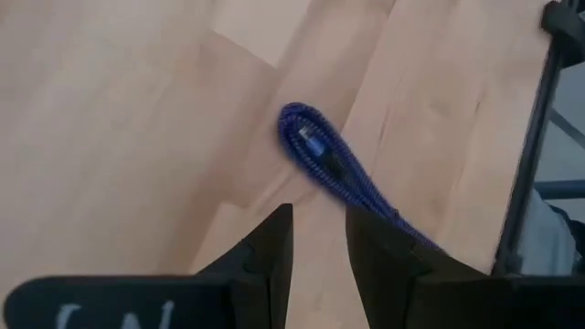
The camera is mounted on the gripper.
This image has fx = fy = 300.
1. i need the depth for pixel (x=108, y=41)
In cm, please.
About 15 cm.
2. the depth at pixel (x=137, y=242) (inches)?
Estimated at 6 in.
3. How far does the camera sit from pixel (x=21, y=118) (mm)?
The camera is 133 mm from pixel (x=21, y=118).
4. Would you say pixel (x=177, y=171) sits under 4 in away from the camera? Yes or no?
no
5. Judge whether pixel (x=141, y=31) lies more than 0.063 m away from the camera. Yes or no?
yes
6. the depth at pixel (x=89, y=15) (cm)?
Its depth is about 15 cm.
